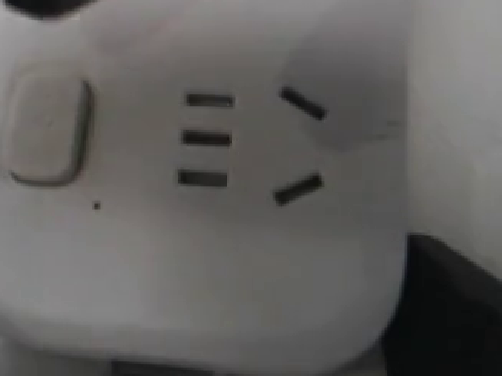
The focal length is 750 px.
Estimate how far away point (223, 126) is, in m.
0.115
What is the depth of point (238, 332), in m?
0.105
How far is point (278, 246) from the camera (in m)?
0.108
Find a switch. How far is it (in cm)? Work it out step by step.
Location: (45, 135)
Edge pixels: (35, 185), (58, 69)
Size in the image = √((58 − 35)² + (185 − 69)²) = 118 px
Actual size ≈ 1.9 cm
Depth = focal length × actual size ÷ size in the image = 750 × 1.9 ÷ 118 = 12.1 cm
